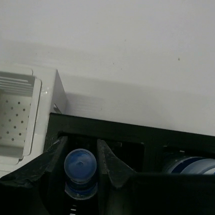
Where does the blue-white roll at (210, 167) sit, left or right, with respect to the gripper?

right

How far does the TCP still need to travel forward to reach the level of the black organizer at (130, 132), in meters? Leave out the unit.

0.019

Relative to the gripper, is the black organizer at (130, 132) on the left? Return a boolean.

false

